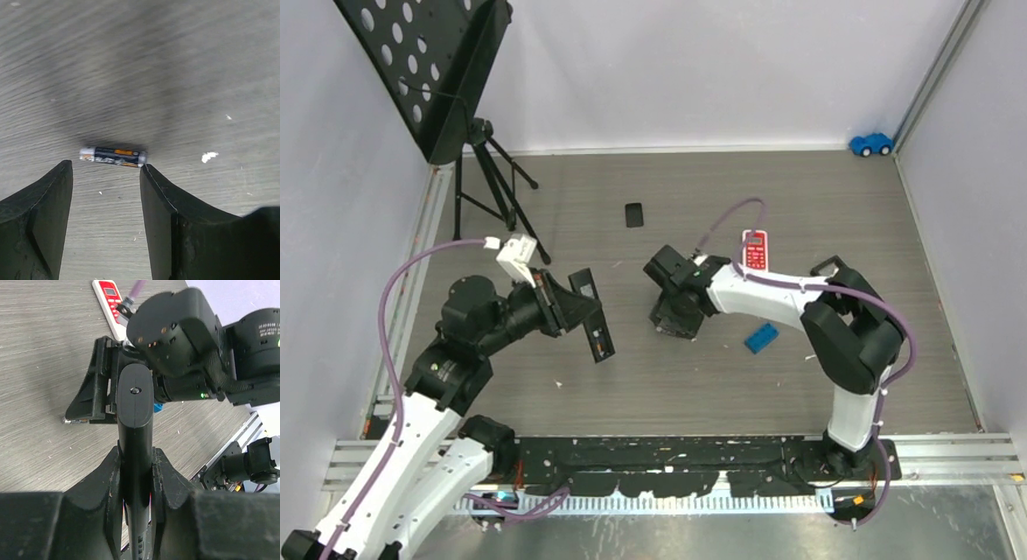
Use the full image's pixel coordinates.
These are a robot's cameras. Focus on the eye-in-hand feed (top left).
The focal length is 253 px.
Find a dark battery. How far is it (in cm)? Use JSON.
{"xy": [113, 156], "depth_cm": 15.9}
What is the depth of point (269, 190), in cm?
14.7
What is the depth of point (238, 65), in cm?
11.4
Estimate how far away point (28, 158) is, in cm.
18.9
